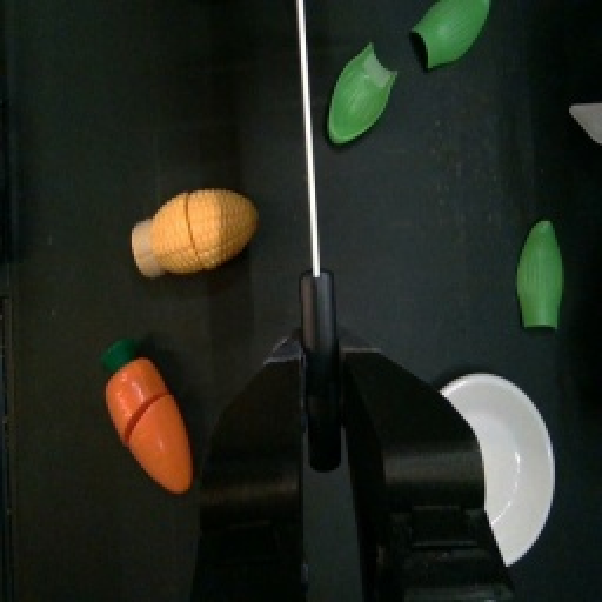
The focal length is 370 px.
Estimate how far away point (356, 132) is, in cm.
25.1
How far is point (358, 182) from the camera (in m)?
0.259
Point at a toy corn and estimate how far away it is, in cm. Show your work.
Location: (196, 231)
Endpoints: (133, 243), (258, 220)
Span in the image = √((258 − 133)² + (243 − 220)²) = 127 px
Real span ≈ 7.7 cm
Distance = focal length × real span ÷ span in the image = 370 × 7.7 ÷ 127 = 22.4 cm
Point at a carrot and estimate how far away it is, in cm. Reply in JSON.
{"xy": [146, 417], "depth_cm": 21.7}
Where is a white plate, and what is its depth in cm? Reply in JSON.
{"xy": [499, 462], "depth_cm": 24.8}
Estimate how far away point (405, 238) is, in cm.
25.8
